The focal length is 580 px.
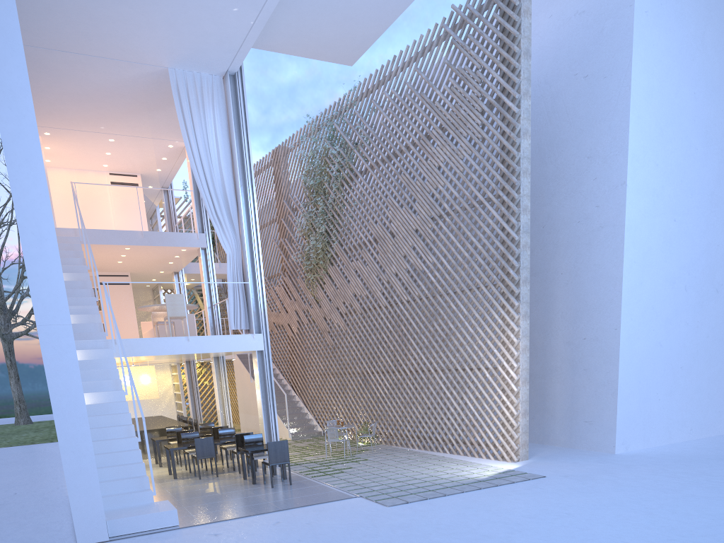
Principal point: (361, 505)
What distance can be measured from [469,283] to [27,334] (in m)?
13.3

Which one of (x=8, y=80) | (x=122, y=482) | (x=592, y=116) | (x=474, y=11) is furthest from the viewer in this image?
(x=592, y=116)

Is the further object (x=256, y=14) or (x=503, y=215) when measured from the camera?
(x=503, y=215)

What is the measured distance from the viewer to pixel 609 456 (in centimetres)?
576

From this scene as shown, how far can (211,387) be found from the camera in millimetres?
12342

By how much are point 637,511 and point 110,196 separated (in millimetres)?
7829

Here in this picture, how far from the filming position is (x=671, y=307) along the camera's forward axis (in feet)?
19.2

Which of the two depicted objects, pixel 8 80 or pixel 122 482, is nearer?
pixel 8 80

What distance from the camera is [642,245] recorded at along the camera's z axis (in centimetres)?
550

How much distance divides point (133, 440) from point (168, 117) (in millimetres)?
4015

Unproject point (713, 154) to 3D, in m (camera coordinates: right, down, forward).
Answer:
(3.44, -3.44, 5.71)

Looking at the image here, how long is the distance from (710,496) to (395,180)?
185 inches

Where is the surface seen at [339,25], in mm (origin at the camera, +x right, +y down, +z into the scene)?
(-197, -4254, 5152)

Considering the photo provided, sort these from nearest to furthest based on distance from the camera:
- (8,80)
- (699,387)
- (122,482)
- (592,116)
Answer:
(8,80)
(122,482)
(592,116)
(699,387)

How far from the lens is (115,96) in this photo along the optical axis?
18.8 feet

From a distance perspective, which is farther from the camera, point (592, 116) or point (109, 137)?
point (109, 137)

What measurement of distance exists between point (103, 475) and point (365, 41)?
15.4ft

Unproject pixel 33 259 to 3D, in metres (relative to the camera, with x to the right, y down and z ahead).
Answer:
(-1.92, -1.44, 3.39)

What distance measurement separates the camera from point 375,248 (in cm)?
701

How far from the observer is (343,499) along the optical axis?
465 cm

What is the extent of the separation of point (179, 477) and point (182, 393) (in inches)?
193

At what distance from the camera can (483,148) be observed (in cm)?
532

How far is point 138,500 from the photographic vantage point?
14.2ft
